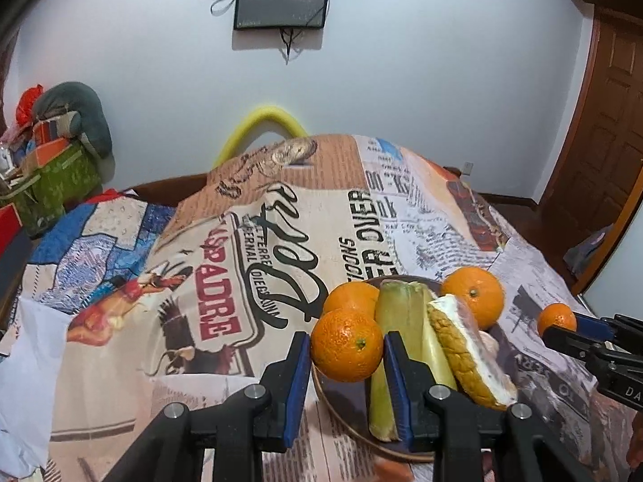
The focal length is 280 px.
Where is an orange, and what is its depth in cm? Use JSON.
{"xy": [347, 340], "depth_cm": 10.8}
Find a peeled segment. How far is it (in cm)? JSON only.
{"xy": [476, 370], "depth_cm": 17.8}
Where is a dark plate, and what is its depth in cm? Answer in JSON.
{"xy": [347, 400], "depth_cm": 19.3}
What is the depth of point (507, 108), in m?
1.36
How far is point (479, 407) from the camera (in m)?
0.07
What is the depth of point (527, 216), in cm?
188.1
